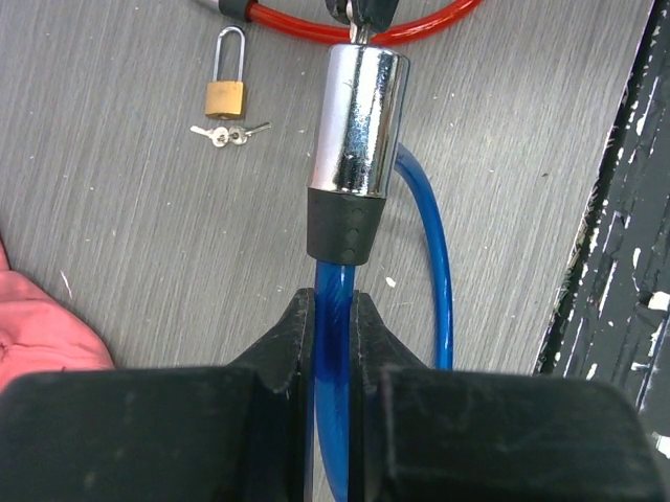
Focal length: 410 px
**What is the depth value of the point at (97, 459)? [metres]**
~0.030 metres

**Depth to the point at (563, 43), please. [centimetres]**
~28.9 centimetres

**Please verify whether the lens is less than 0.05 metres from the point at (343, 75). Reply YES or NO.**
NO

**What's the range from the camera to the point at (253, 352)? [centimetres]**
~8.9 centimetres

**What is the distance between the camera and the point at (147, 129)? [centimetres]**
~33.2 centimetres

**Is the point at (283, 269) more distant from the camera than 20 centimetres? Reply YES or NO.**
YES

